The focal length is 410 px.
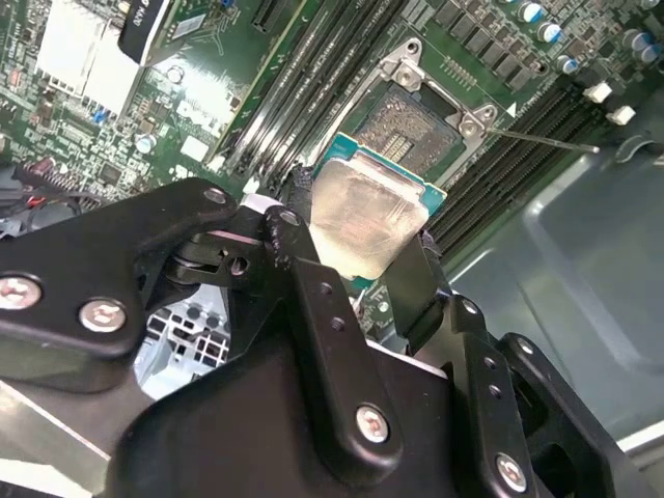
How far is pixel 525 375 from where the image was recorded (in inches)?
4.06

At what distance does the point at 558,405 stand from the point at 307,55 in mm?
186

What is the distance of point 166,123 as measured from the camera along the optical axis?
233mm

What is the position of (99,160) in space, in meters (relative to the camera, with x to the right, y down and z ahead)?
(-0.139, -0.052, 0.246)

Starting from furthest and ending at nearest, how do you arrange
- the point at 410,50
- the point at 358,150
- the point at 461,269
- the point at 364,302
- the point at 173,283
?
1. the point at 364,302
2. the point at 461,269
3. the point at 410,50
4. the point at 358,150
5. the point at 173,283

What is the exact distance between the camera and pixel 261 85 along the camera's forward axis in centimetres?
19.8

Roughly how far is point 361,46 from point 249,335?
0.167 meters

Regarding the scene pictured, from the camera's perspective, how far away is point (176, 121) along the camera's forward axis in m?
0.232

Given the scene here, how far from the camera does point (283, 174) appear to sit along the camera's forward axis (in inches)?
9.68

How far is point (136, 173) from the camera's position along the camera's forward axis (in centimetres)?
25.0

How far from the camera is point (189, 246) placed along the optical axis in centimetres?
9.8

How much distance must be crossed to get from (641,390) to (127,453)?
0.175m

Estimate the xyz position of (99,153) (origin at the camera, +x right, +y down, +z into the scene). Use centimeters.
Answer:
(-13.7, -5.6, 24.3)

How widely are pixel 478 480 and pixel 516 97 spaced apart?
210mm

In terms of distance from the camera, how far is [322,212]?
144 millimetres

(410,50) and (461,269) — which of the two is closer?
(410,50)

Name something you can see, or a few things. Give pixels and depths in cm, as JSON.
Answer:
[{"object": "thin locking lever", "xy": [540, 138], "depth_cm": 22.8}]

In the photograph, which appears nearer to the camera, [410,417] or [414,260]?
[410,417]
